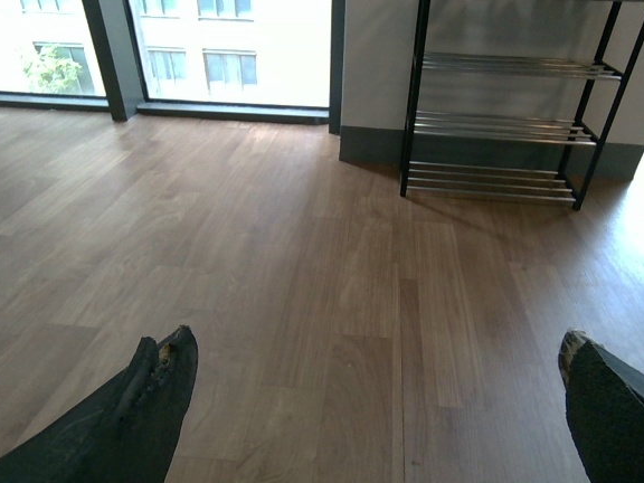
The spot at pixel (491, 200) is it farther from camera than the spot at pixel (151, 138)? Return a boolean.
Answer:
false
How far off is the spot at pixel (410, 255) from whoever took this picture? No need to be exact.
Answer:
Close to 997 millimeters.
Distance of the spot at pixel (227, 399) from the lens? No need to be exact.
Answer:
Depth: 675 millimeters.
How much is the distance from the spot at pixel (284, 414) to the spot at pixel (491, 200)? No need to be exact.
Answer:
Around 853 millimeters, point to point.
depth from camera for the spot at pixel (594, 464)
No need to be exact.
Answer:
The spot at pixel (594, 464) sits about 85 millimeters away.
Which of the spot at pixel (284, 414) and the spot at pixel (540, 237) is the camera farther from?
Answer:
The spot at pixel (540, 237) is deeper.
